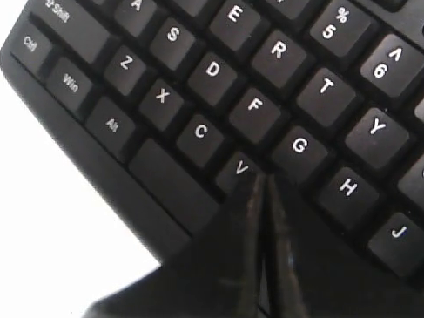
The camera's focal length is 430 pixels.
Teleop check — nudging the hand 2.8 inches forward, would it still be short of the keyboard at column 278, row 49? True or false?
false
how do i move the hand so it points straight at the keyboard at column 278, row 49, left/right and up/down
Use inches. Reply in plain English.
The planar move that aligns the end effector with the keyboard at column 278, row 49 is 0.2 inches right and 1.7 inches up.
